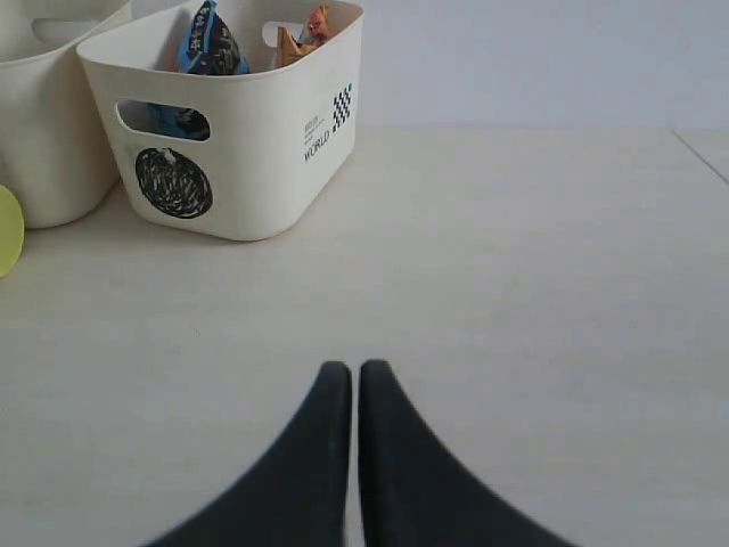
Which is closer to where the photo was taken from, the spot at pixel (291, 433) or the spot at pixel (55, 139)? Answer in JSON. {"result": "spot at pixel (291, 433)"}
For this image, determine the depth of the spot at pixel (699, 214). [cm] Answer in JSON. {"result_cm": 50.7}
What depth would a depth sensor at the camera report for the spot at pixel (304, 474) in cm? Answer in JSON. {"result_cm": 7.4}
